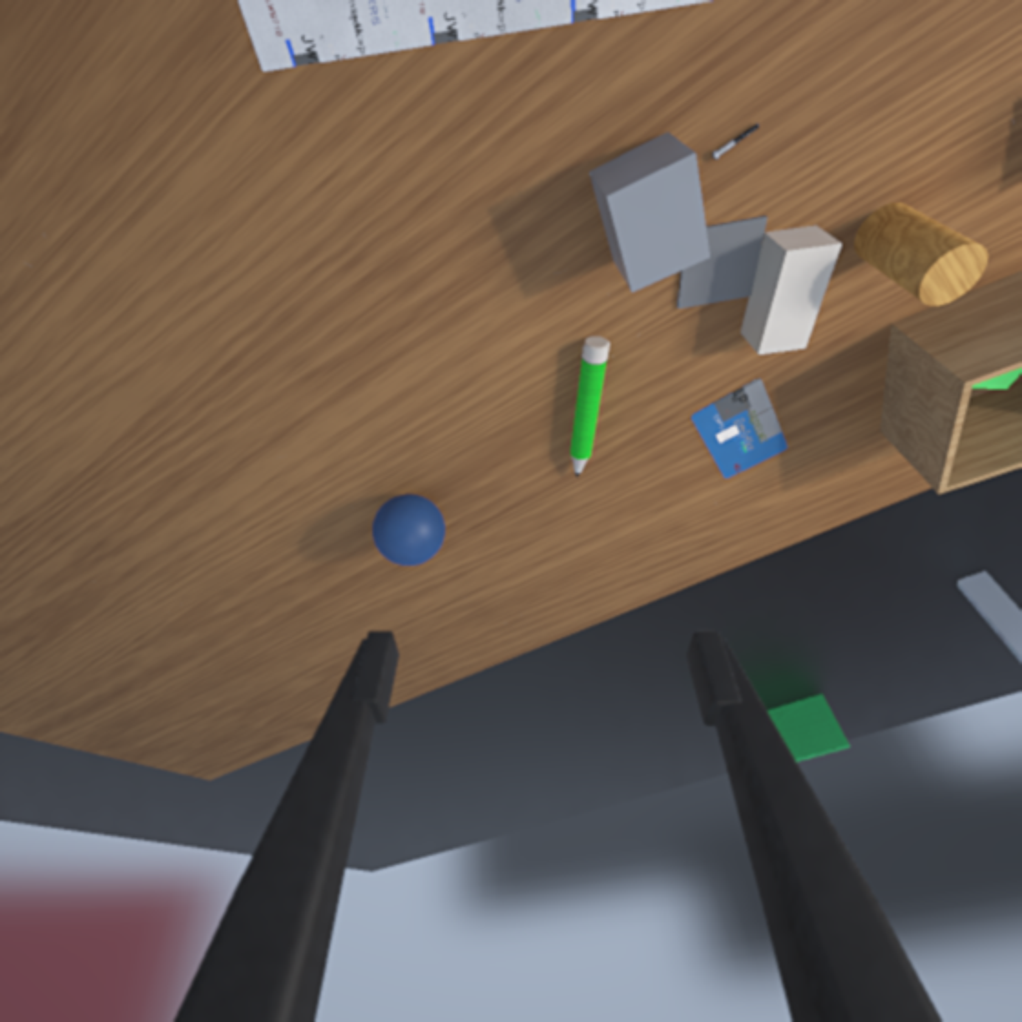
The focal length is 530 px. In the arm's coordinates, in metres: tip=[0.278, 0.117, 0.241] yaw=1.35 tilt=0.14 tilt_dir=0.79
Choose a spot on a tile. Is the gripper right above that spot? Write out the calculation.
Tile: at (725, 263)
Where the gripper would land: (478, 256)
Gap right in the picture ≈ 0.146 m
Gap up in the picture ≈ -0.013 m
Picture right, in the arm's axes = (cos(yaw), sin(yaw)) = (cos(1.35), sin(1.35)) = (0.219, 0.976)
Picture up, in the arm's axes = (-sin(yaw), cos(yaw)) = (-0.976, 0.219)
Move = gap right × picture right + gap up × picture up = 0.146 × (0.219, 0.976) + (-0.013) × (-0.976, 0.219) = (0.045, 0.140) m
Goal = tip + move = (0.278, 0.117) + (0.045, 0.140) = (0.323, 0.257) m
Distance to move = √(0.045² + 0.140²) = 0.147 m
Lined up (within 0.02 m)? 0.147 ≥ 0.02, so no
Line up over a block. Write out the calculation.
Block: at (652, 210)
Where the gripper would land: (478, 256)
Gap right in the picture ≈ 0.083 m
Gap up in the picture ≈ 0.031 m
Picture right, in the arm's axes = (cos(yaw), sin(yaw)) = (cos(1.35), sin(1.35)) = (0.219, 0.976)
Picture up, in the arm's axes = (-sin(yaw), cos(yaw)) = (-0.976, 0.219)
Move = gap right × picture right + gap up × picture up = 0.083 × (0.219, 0.976) + 0.031 × (-0.976, 0.219) = (-0.012, 0.088) m
Goal = tip + move = (0.278, 0.117) + (-0.012, 0.088) = (0.266, 0.205) m
Distance to move = √((-0.012)² + 0.088²) = 0.089 m
Lined up to begin with (within 0.02 m)? 0.089 ≥ 0.02, so no
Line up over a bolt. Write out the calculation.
Bolt: at (734, 141)
Where the gripper would land: (478, 256)
Gap right in the picture ≈ 0.133 m
Gap up in the picture ≈ 0.049 m
Picture right, in the arm's axes = (cos(yaw), sin(yaw)) = (cos(1.35), sin(1.35)) = (0.219, 0.976)
Picture up, in the arm's axes = (-sin(yaw), cos(yaw)) = (-0.976, 0.219)
Move = gap right × picture right + gap up × picture up = 0.133 × (0.219, 0.976) + 0.049 × (-0.976, 0.219) = (-0.019, 0.141) m
Goal = tip + move = (0.278, 0.117) + (-0.019, 0.141) = (0.259, 0.258) m
Distance to move = √((-0.019)² + 0.141²) = 0.142 m
Lined up to begin with (within 0.02 m)? 0.142 ≥ 0.02, so no
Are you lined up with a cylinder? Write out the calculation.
Cylinder: at (920, 254)
Where the gripper would land: (478, 256)
Gap right in the picture ≈ 0.226 m
Gap up in the picture ≈ 0.006 m
Picture right, in the arm's axes = (cos(yaw), sin(yaw)) = (cos(1.35), sin(1.35)) = (0.219, 0.976)
Picture up, in the arm's axes = (-sin(yaw), cos(yaw)) = (-0.976, 0.219)
Move = gap right × picture right + gap up × picture up = 0.226 × (0.219, 0.976) + 0.006 × (-0.976, 0.219) = (0.044, 0.222) m
Goal = tip + move = (0.278, 0.117) + (0.044, 0.222) = (0.322, 0.339) m
Distance to move = √(0.044² + 0.222²) = 0.226 m
Lined up (within 0.02 m)? 0.226 ≥ 0.02, so no
